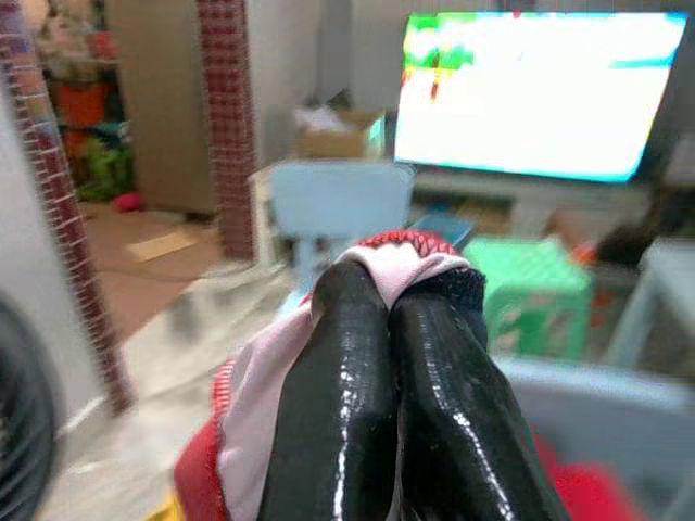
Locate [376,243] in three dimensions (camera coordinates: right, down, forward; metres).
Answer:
(0.005, -0.004, 0.097)

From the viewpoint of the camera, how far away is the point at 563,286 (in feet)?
3.260

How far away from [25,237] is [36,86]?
11.74 inches

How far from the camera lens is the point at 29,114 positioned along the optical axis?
2.765 ft

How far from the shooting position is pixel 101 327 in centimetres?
101.7

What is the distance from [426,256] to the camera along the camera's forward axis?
0.286 ft

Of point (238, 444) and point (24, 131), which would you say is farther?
point (24, 131)

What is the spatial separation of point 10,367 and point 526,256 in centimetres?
107.8

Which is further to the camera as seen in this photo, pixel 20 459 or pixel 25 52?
pixel 25 52

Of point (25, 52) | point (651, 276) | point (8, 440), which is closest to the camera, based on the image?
point (8, 440)

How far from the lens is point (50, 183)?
0.887m

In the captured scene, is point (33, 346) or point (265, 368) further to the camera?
point (33, 346)

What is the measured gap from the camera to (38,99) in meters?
0.854

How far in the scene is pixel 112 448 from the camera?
1015 mm

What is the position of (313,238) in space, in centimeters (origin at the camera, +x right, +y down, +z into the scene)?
(-10.0, -5.6, 113.9)

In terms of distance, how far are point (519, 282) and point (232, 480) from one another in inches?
39.40

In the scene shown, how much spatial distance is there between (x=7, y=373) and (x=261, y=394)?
286 mm

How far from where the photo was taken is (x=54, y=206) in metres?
0.900

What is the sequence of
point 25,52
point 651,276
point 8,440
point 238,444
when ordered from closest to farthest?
point 238,444, point 8,440, point 25,52, point 651,276

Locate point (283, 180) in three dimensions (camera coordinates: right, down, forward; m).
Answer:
(-0.169, -0.197, 1.093)

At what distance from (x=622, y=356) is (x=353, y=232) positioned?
0.816 m

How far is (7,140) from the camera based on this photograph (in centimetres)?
83.2

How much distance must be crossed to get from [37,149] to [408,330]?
1.041m
